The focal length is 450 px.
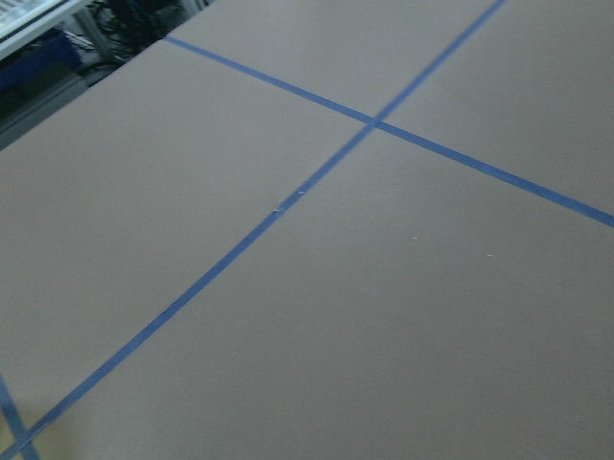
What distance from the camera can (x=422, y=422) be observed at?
275 mm

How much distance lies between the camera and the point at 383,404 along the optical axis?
28.7 cm

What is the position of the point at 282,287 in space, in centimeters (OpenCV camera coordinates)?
(-2.0, 4.3, 35.4)

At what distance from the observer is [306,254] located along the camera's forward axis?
367 mm

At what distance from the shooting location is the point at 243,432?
296mm

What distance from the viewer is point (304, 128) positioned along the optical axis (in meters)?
0.454

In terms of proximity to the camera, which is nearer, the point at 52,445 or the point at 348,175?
the point at 52,445

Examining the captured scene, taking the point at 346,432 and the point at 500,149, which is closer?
the point at 346,432

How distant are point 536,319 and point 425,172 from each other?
151 millimetres

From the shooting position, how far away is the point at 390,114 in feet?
1.436

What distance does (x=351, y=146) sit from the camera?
1.393 ft

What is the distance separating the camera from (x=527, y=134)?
0.385 meters

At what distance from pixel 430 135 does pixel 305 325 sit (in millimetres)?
211

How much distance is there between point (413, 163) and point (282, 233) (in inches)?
5.16

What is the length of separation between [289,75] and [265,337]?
316mm

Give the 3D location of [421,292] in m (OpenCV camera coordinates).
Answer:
(0.083, 0.044, 0.324)

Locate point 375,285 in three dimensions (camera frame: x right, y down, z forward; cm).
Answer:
(5.1, 4.0, 33.6)

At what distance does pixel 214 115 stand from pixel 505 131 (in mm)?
302

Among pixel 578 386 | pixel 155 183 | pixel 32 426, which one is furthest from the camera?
pixel 155 183

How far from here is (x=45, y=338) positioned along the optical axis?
0.379 m

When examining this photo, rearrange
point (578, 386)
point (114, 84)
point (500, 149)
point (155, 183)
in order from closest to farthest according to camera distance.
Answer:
point (578, 386), point (500, 149), point (155, 183), point (114, 84)

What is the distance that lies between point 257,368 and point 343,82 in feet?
1.035

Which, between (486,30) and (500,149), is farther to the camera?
(486,30)
